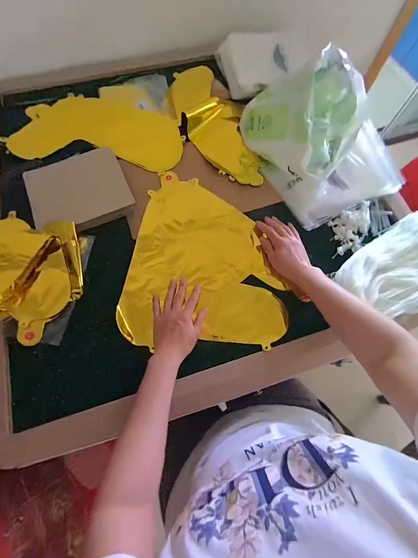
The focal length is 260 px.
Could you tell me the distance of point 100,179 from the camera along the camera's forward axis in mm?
613

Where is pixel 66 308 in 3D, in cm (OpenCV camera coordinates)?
(-27.8, 5.7, 51.1)

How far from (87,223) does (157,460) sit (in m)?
0.457

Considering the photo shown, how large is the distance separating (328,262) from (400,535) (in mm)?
456

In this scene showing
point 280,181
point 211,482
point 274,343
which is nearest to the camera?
point 211,482

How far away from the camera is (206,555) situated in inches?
8.81

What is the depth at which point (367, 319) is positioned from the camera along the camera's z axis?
392 millimetres

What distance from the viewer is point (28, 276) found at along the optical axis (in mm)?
507

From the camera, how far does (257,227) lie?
579mm

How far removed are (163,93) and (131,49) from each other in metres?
0.116

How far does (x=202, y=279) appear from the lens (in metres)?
0.552

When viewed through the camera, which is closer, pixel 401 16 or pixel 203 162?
pixel 203 162

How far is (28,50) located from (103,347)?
651mm

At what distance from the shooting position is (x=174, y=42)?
0.666m

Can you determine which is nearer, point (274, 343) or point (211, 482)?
point (211, 482)

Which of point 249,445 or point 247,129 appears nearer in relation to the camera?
point 249,445

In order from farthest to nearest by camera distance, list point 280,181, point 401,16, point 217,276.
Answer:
point 401,16 > point 280,181 > point 217,276

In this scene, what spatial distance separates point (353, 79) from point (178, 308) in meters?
0.598

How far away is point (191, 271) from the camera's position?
0.559 meters

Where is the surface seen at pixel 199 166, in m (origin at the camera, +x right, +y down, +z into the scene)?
(-0.023, -0.277, 0.647)

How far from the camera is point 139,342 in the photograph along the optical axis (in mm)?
491

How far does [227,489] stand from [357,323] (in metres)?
0.283

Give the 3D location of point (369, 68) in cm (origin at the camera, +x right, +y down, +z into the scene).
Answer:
(77.6, -101.6, 127.0)
